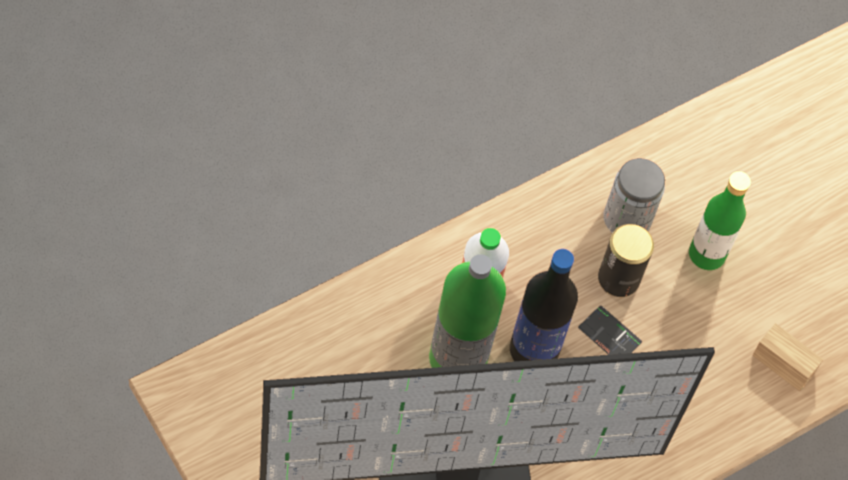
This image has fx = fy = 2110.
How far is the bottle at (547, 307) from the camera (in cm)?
298.6
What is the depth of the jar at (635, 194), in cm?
329.3
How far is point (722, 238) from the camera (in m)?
3.144
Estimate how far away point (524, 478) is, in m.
3.046
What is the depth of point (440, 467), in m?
2.918
